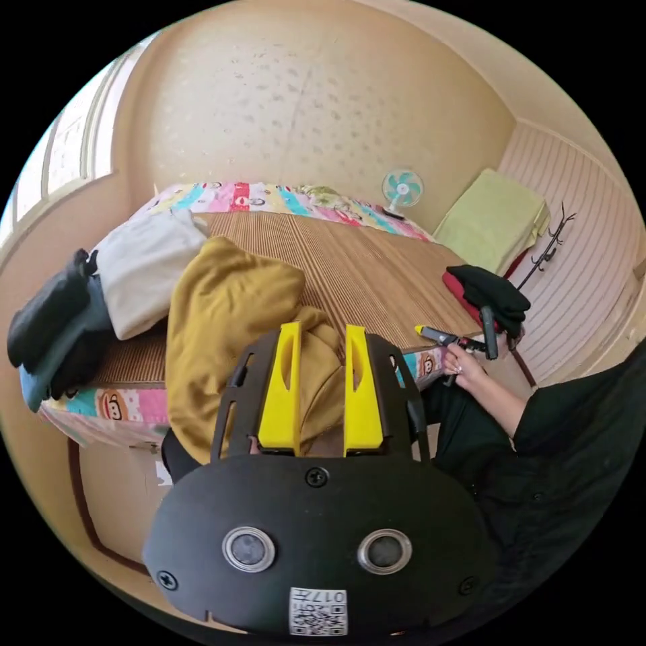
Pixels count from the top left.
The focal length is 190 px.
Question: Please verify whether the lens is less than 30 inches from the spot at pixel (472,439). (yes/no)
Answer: Yes.

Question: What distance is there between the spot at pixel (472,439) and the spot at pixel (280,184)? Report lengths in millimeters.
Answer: 2331 millimeters.

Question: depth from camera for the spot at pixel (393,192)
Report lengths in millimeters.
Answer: 1653 millimeters.

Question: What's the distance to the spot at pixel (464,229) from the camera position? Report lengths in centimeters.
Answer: 211.5 centimeters.

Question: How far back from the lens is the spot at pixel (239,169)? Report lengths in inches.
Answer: 52.5 inches.

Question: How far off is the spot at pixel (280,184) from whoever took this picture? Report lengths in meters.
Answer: 1.579 meters.

